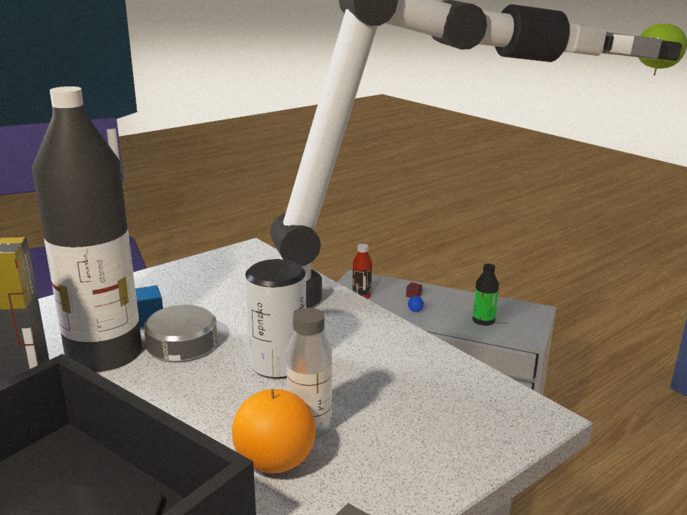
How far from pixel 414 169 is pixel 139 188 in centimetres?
172.2

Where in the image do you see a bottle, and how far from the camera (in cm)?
(86, 238), 74.8 cm

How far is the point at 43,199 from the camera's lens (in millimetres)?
737

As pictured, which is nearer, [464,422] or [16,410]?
[16,410]

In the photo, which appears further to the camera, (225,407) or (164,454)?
(225,407)

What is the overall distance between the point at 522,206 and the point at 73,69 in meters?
3.416

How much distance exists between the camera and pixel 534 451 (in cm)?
69.6

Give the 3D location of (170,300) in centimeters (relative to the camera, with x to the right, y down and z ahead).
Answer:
(-23.6, 5.9, 97.4)

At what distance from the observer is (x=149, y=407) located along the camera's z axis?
0.630m

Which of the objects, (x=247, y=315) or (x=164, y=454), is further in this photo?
(x=247, y=315)

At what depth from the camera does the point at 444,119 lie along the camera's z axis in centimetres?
588.2

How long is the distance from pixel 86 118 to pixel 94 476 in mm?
355

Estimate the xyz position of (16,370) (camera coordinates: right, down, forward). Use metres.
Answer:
(-0.322, 0.112, 0.704)

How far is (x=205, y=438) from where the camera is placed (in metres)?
0.592

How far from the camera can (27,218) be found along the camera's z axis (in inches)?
147.34

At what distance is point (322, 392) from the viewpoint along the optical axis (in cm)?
69.1

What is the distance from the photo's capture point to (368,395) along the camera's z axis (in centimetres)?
77.7

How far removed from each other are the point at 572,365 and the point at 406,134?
3.208m
